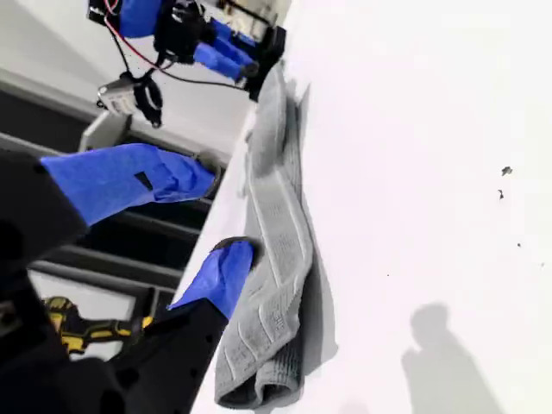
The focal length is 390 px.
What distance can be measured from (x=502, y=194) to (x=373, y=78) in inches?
5.91

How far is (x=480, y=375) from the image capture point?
11.9 centimetres

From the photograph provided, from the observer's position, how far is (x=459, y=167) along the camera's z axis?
153mm

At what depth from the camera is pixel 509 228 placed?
12.4 centimetres

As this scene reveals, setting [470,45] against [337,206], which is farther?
[337,206]

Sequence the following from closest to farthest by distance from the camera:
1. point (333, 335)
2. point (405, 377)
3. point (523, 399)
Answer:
point (523, 399)
point (405, 377)
point (333, 335)

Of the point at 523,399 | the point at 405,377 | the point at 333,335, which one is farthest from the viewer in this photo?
the point at 333,335

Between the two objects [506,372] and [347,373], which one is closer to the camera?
[506,372]

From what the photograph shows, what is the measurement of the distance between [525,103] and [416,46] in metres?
0.098

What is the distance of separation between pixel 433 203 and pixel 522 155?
0.129 ft

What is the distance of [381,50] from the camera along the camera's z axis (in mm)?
258

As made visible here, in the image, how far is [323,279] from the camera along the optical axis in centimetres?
23.1

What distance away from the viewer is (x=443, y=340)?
0.135 metres

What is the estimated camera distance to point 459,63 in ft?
0.563

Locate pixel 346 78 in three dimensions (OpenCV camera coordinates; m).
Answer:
(0.053, -0.100, 0.307)

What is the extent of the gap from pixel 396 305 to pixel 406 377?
0.028 metres

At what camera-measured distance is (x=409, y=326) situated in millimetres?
152

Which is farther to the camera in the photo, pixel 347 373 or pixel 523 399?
pixel 347 373

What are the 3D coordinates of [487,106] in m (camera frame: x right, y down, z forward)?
(0.079, -0.038, 0.148)

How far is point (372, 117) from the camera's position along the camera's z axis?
23.9 centimetres

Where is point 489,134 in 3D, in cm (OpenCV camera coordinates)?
(7.7, -2.6, 14.3)

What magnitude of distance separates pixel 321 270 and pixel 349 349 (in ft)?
0.198
